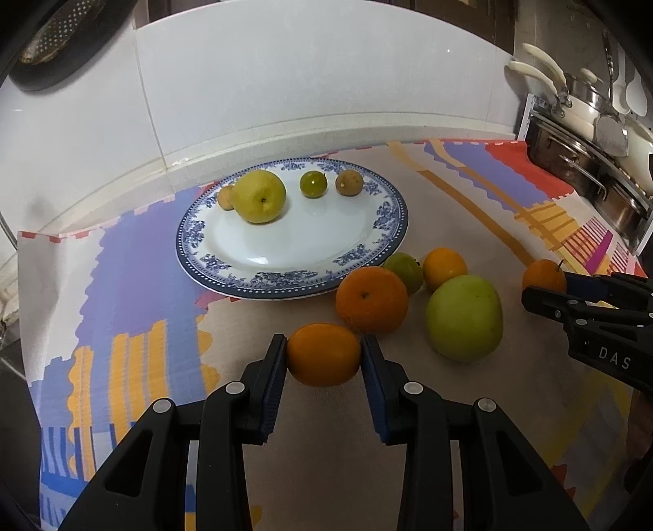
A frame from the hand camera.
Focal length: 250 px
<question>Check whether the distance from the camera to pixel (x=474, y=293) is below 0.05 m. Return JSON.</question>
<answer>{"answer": false}</answer>
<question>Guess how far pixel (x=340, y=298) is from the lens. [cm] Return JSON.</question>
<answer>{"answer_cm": 13.9}</answer>
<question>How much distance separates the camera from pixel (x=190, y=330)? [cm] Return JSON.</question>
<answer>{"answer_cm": 15.5}</answer>
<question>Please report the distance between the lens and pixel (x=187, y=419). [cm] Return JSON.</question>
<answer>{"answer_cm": 6.3}</answer>
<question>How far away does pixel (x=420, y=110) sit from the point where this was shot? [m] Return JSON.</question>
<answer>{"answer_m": 0.322}</answer>
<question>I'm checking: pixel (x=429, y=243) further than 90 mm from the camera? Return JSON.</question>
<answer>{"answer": true}</answer>
